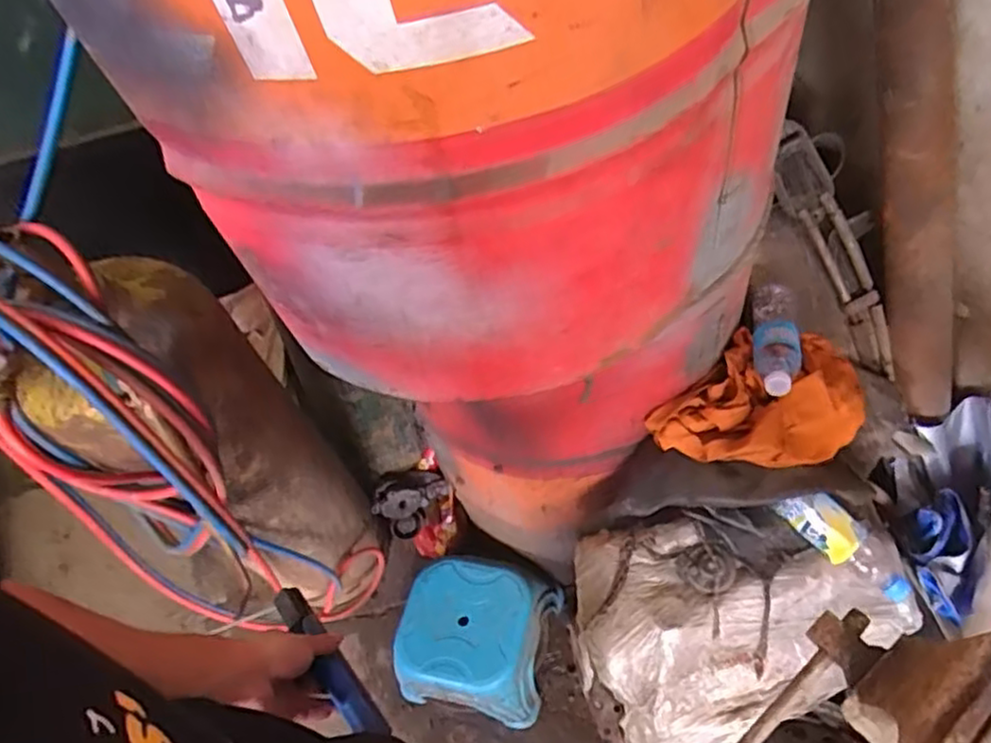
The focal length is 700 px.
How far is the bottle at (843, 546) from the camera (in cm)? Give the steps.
Edges: (790, 498), (908, 599)
Actual size ≈ 21.2 cm
Size in pixels = √((908 − 790)² + (599 − 498)²) = 155 px
Distance from the camera = focal length × actual size / size in pixels = 700 × 21.2 / 155 = 95.7 cm
